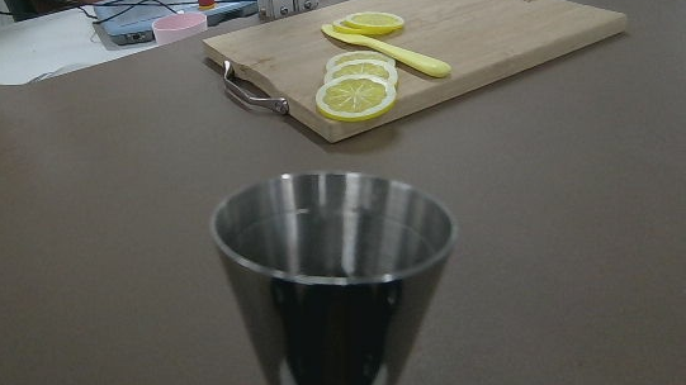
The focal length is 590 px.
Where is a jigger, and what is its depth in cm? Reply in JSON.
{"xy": [335, 255], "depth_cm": 14.0}
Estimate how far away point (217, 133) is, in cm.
45.2
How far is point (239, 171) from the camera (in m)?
0.40
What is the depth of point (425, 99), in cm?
44.6
